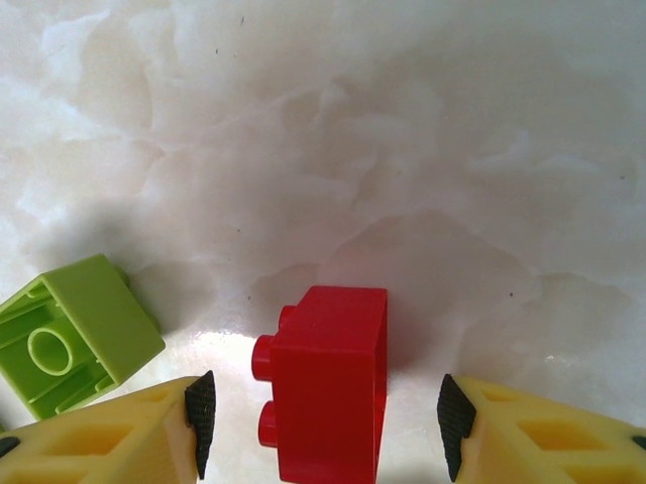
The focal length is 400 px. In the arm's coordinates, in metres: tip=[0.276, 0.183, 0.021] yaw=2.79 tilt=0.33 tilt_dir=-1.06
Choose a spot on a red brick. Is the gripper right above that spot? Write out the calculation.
Red brick: pixel (328, 342)
Going straight down, the gripper lands at: (325, 396)
Error right in the picture ≈ 0.005 m
Error up in the picture ≈ 0.022 m
Picture right, in the arm's axes = (cos(yaw), sin(yaw)) = (cos(2.79), sin(2.79)) = (-0.939, 0.344)
Picture up, in the arm's axes = (-sin(yaw), cos(yaw)) = (-0.344, -0.939)
Move = error right · picture right + error up · picture up = 0.005 · (-0.939, 0.344) + 0.022 · (-0.344, -0.939) = (-0.012, -0.019) m
New position = tip + move = (0.276, 0.183) + (-0.012, -0.019) = (0.264, 0.164) m
Distance to move = √((-0.012)² + (-0.019)²) = 0.022 m
Lined up (within 0.02 m)? 0.022 ≥ 0.02, so no
